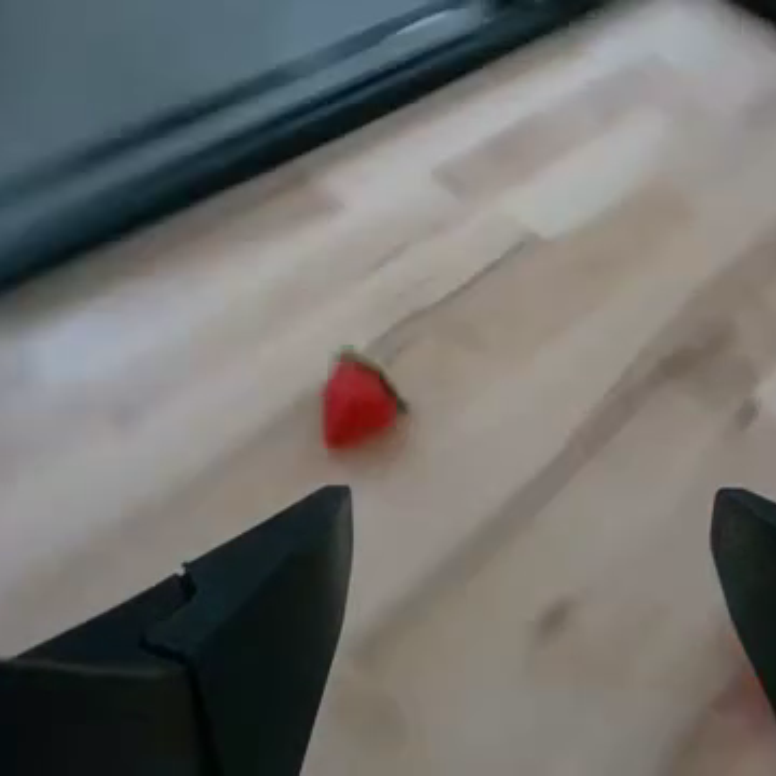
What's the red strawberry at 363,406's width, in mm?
33 mm

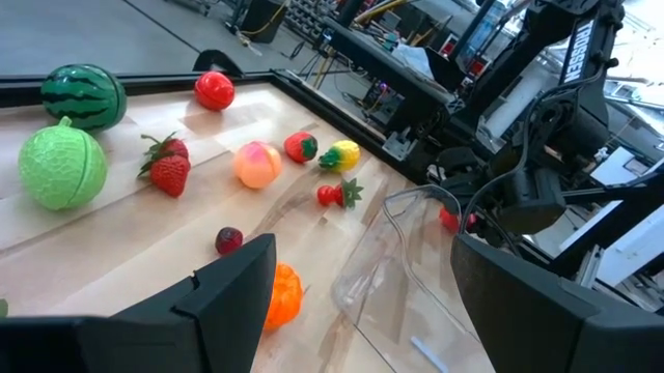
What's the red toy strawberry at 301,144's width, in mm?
45 mm

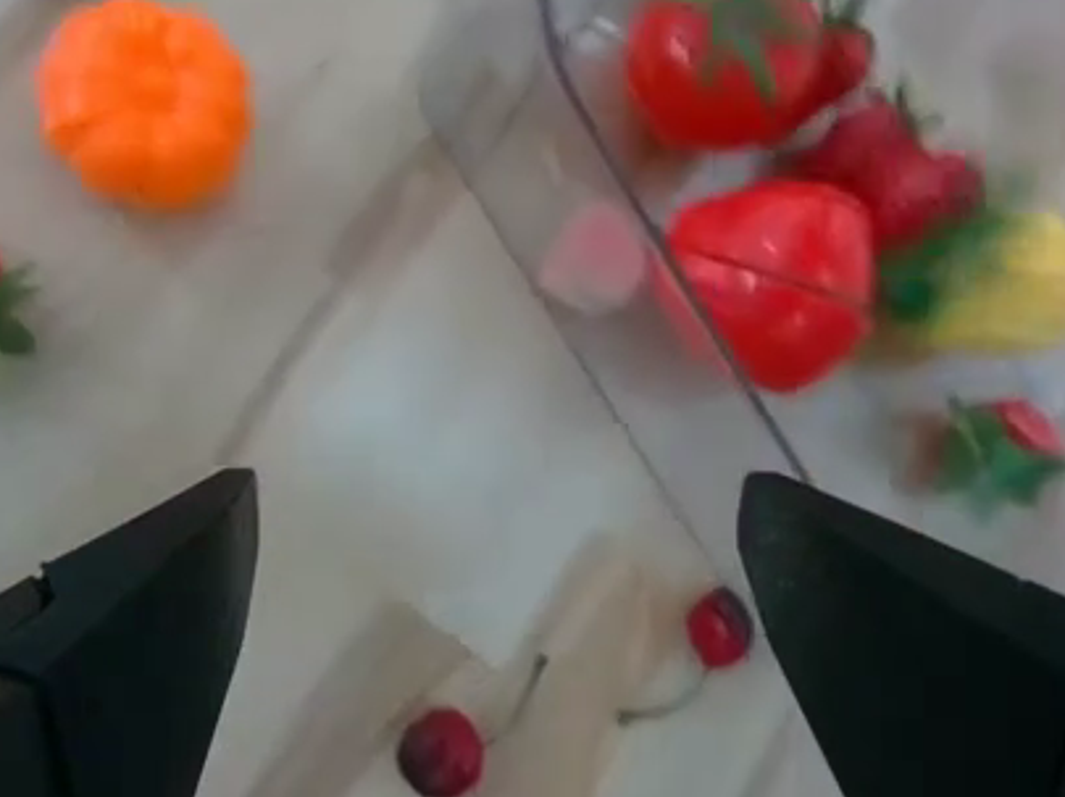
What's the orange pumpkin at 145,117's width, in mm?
50 mm

